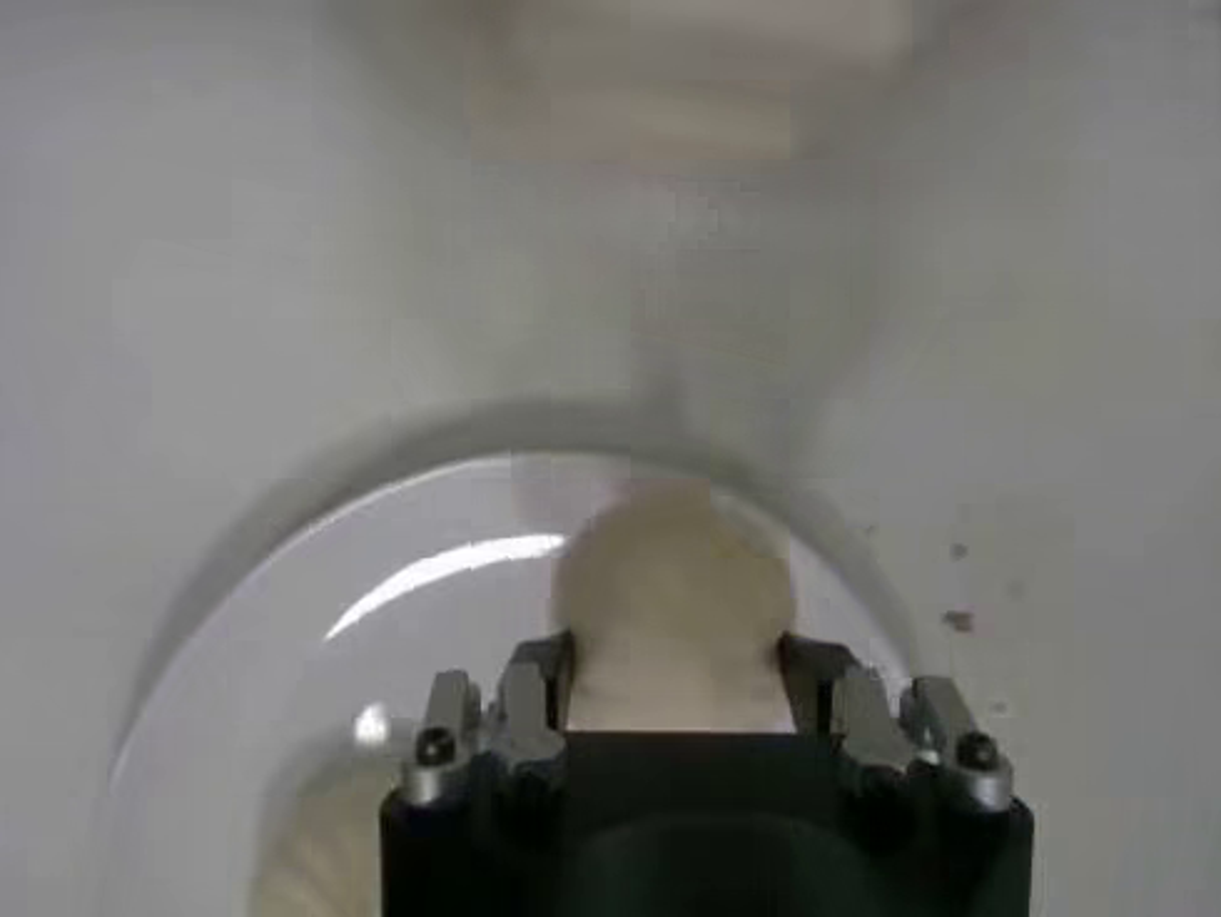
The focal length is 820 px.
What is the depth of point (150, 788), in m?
0.294
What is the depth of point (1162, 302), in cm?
39.6
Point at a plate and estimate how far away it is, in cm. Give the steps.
Position in the image: (399, 594)
Endpoints: (97, 875), (572, 453)
Size in the image = sqrt((572 - 97)^2 + (875 - 453)^2) = 635 px
Real size ≈ 22.9 cm
Depth = focal length * real size / size in the image = 820 * 22.9 / 635 = 29.6 cm
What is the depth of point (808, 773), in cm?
15.1
